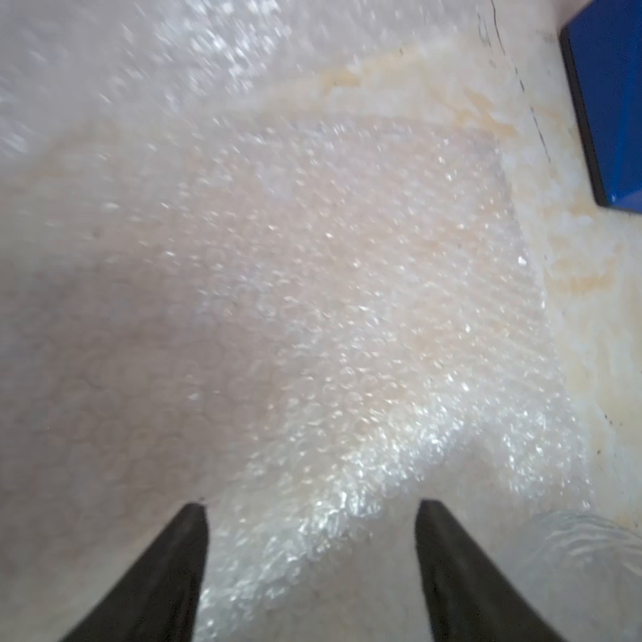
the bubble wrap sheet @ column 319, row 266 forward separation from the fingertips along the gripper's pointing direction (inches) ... 4
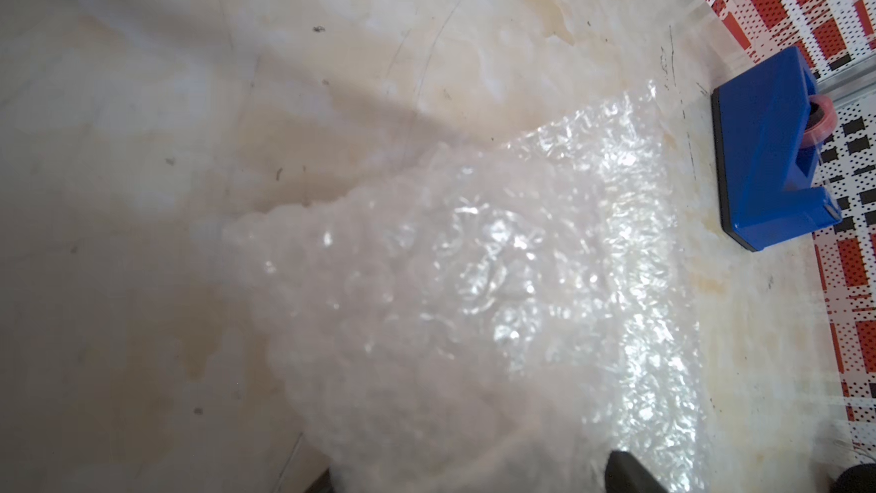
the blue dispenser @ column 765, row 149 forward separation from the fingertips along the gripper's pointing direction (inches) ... 9
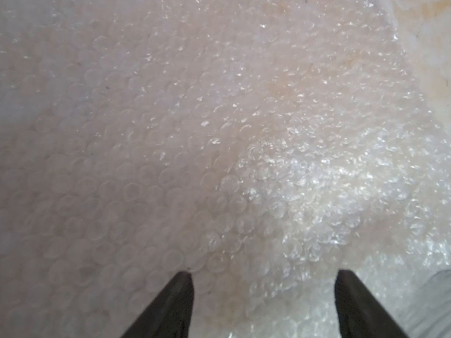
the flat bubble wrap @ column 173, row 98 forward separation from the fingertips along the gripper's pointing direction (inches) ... 3
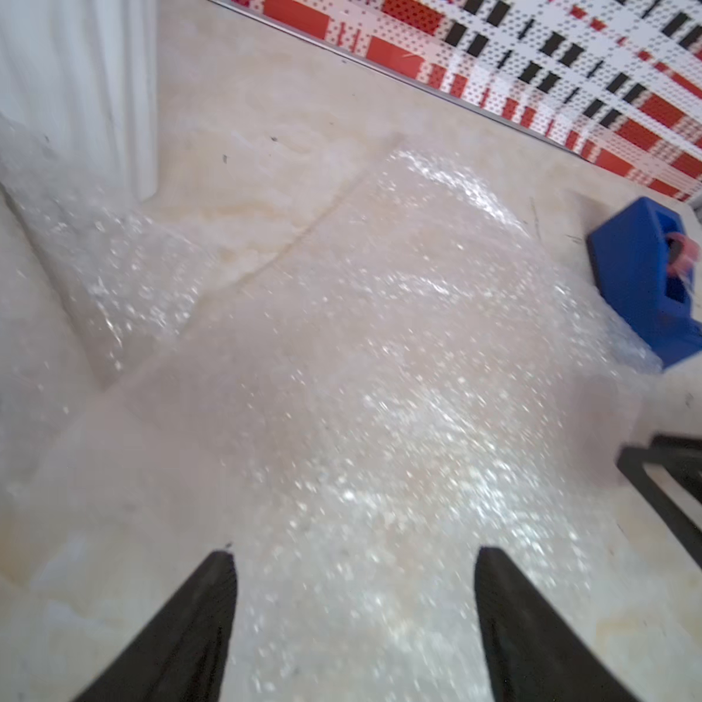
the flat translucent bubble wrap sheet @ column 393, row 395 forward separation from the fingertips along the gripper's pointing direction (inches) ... 6
